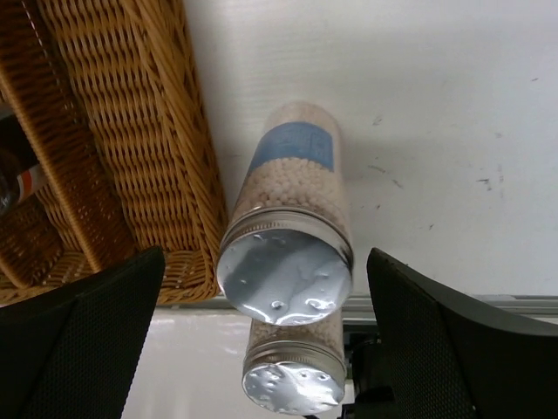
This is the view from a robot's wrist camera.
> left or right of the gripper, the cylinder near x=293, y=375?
I'd say right.
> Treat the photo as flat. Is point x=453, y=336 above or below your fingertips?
Point x=453, y=336 appears below the fingertips in the photo.
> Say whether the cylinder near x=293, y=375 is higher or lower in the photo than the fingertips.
The cylinder near x=293, y=375 is lower in the photo.
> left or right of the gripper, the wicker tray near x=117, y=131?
I'd say left.
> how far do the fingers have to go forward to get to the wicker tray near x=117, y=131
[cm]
Around 13.4 cm to go.
